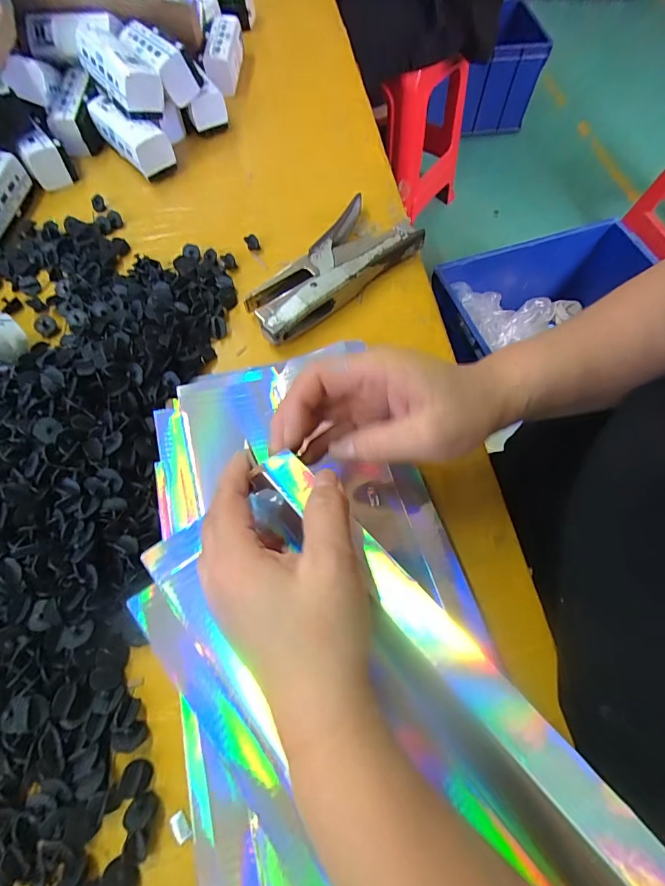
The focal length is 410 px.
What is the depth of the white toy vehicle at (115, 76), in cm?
43.5
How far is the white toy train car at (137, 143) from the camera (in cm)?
45.3
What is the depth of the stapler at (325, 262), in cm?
38.1
